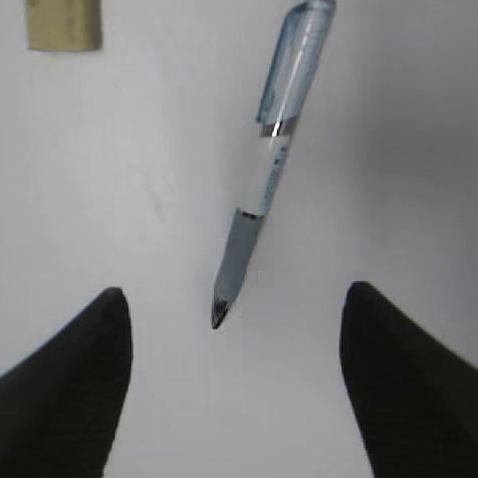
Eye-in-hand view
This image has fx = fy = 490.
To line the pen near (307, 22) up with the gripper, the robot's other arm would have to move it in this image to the left.
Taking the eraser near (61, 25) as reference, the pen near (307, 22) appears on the right side in the photo.
